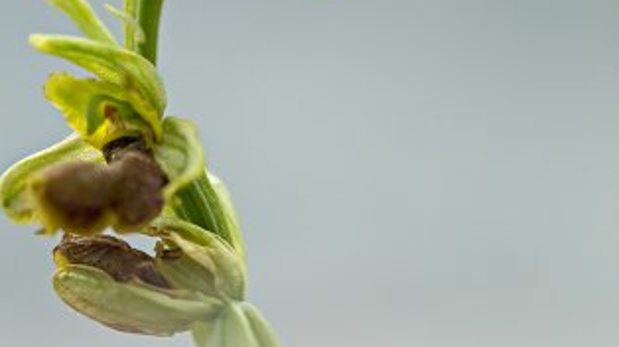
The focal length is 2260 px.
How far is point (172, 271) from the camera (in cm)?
16.3
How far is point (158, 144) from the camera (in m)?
0.163
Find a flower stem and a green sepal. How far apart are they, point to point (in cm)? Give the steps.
Flower stem: at (239, 324), depth ≈ 16.4 cm
Green sepal: at (133, 302), depth ≈ 16.3 cm
Difference in the image plane ≈ 0.8 cm
Depth difference = 16.4 - 16.3 = 0.1 cm
Total distance = √(difference in the image plane² + depth difference²) = √(0.8² + 0.1²) = 0.8 cm
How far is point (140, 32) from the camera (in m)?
0.165
